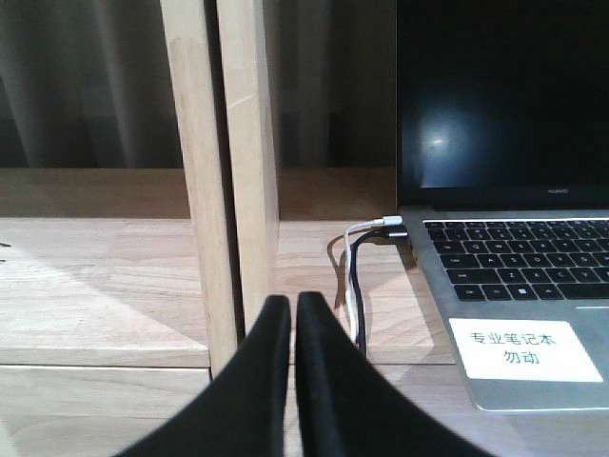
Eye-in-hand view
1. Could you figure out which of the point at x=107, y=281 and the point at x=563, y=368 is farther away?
the point at x=107, y=281
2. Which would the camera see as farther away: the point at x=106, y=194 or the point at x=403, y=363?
the point at x=106, y=194
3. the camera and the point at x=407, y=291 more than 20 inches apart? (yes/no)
no
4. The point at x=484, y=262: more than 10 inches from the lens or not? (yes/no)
yes
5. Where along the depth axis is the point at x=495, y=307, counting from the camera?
approx. 13.1 inches
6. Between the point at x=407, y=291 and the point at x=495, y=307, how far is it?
approx. 2.5 inches
